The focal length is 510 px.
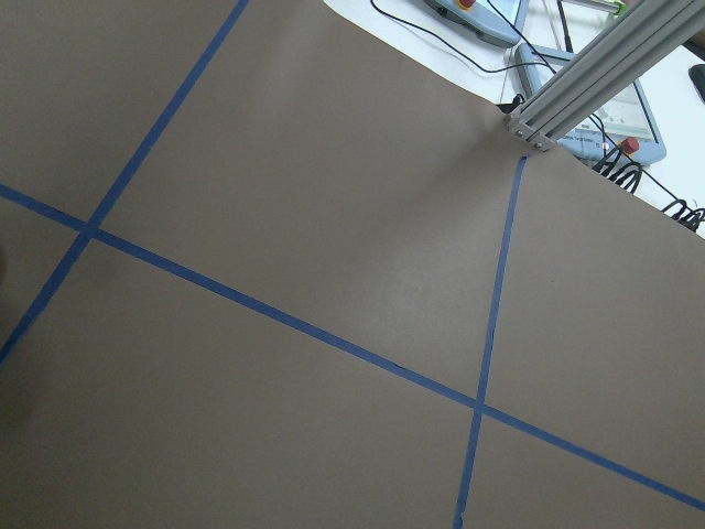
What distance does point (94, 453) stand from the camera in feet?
1.23

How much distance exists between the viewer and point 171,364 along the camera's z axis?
1.369 feet

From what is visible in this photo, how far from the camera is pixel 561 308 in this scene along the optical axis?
2.004 ft

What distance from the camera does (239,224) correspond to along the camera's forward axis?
19.14 inches

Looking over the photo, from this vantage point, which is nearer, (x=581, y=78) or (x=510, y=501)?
(x=510, y=501)

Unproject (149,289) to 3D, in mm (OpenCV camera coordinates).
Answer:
(-172, 18, 431)

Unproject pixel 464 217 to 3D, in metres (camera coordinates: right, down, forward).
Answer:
(0.131, -0.059, 0.602)

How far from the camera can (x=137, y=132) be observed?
47.9 centimetres

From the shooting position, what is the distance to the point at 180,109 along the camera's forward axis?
505 millimetres

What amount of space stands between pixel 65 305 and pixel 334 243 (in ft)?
0.80

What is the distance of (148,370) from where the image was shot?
1.340 feet

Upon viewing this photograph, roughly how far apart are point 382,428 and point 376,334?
0.288 ft

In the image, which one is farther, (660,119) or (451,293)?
(660,119)

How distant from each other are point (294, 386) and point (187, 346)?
9.7 centimetres

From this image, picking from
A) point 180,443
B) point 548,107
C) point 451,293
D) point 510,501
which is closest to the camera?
point 180,443

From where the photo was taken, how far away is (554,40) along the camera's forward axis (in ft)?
3.29

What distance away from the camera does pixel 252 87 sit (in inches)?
21.61

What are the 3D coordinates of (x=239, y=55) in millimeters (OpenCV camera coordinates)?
(-123, -231, 557)

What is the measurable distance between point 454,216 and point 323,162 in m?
0.17

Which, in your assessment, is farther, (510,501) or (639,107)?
(639,107)

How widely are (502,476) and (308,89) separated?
45.7 cm

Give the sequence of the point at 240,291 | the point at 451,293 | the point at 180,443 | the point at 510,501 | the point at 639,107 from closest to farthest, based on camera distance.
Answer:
the point at 180,443 < the point at 240,291 < the point at 510,501 < the point at 451,293 < the point at 639,107

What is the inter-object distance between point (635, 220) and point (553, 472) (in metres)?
0.40
